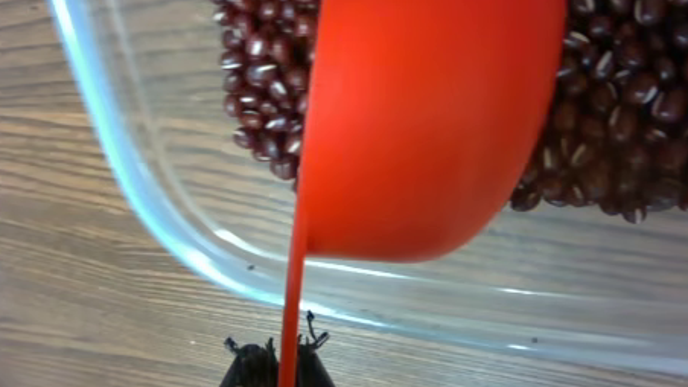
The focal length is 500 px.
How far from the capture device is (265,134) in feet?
0.470

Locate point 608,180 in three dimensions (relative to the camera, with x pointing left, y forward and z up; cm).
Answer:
(-6.0, 12.0, 0.3)

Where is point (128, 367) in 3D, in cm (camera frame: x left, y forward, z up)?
(14.3, 31.4, -11.6)

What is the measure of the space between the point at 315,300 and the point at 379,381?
0.179 feet

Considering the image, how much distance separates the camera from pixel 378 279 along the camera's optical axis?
210 millimetres

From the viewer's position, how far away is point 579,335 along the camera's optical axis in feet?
0.644

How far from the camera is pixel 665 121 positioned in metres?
0.113

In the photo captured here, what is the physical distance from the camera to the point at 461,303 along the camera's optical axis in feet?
0.670

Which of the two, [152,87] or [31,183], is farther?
[31,183]

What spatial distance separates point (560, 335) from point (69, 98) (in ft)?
0.739

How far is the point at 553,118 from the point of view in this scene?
12.4 cm

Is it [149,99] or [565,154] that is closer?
[565,154]

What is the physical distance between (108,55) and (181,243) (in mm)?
48

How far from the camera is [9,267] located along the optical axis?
0.293m

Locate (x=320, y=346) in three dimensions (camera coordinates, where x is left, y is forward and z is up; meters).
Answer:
(0.012, 0.243, -0.075)

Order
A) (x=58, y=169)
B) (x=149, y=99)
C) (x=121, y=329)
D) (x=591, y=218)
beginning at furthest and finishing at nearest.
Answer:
1. (x=121, y=329)
2. (x=58, y=169)
3. (x=149, y=99)
4. (x=591, y=218)

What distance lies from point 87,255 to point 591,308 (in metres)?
0.243

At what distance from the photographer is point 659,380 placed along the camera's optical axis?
0.196 m

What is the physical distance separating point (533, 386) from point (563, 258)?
6.9 centimetres

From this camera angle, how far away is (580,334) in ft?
0.642

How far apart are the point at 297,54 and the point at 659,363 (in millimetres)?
168

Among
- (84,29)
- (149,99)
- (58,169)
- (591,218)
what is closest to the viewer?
(84,29)

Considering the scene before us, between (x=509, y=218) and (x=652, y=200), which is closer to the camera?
(x=652, y=200)
